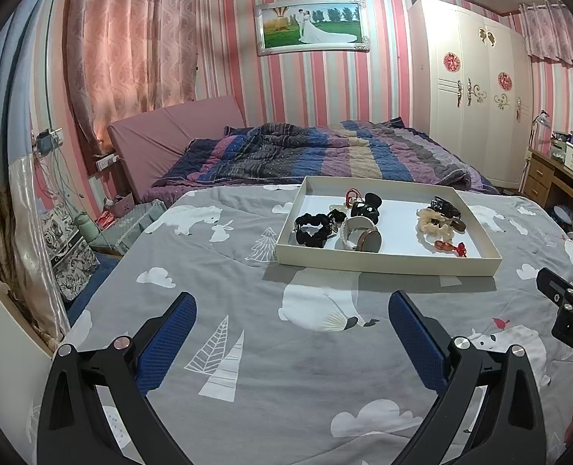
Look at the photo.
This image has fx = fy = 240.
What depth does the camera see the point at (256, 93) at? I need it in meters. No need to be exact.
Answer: 2.65
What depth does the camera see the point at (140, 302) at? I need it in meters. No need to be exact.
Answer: 0.27
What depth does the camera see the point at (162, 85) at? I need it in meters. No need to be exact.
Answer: 1.46
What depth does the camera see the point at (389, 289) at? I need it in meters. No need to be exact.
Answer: 0.27
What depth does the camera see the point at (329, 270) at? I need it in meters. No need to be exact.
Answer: 0.31
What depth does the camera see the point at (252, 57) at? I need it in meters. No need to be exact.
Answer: 2.36
